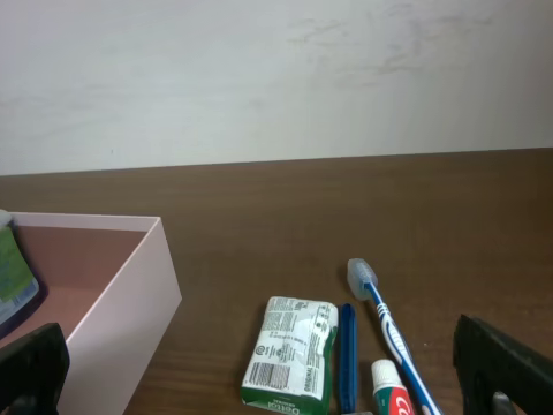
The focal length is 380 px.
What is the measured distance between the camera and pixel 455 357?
0.295ft

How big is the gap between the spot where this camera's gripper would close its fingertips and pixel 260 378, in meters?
0.167

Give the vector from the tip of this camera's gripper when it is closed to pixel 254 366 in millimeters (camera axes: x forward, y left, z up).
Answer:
(157, 7, -72)

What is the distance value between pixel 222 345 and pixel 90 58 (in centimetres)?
49.1

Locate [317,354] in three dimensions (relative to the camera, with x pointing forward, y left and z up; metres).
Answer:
(0.258, -0.027, -0.100)

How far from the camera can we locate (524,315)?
1.037ft

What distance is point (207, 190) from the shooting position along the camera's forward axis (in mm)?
552

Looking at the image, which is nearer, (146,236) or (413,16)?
(146,236)

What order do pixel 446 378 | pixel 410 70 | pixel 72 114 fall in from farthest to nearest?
pixel 72 114
pixel 410 70
pixel 446 378

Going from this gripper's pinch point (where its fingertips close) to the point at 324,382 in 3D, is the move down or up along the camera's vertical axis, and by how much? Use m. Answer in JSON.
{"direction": "down", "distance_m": 0.078}

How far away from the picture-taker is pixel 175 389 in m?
0.270

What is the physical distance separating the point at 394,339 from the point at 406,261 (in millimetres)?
117

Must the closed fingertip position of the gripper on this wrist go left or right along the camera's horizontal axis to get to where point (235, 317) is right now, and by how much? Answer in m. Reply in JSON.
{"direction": "left", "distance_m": 0.028}

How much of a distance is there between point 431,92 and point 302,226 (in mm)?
296

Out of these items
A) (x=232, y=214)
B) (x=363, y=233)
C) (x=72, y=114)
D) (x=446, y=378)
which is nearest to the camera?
(x=446, y=378)

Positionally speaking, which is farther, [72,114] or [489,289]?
[72,114]

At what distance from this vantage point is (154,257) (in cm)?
30.0

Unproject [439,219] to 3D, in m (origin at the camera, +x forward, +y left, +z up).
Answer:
(0.444, -0.186, -0.014)

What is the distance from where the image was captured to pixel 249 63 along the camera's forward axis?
55.2 cm

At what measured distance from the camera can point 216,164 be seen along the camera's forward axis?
2.096 ft

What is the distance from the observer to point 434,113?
22.84 inches

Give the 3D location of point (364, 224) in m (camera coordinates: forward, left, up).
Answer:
(0.447, -0.102, -0.019)

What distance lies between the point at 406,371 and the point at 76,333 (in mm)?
215

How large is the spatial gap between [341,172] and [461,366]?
499 mm

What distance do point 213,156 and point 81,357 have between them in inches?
18.17

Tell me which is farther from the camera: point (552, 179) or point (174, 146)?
point (174, 146)

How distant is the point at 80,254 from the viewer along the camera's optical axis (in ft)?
1.122
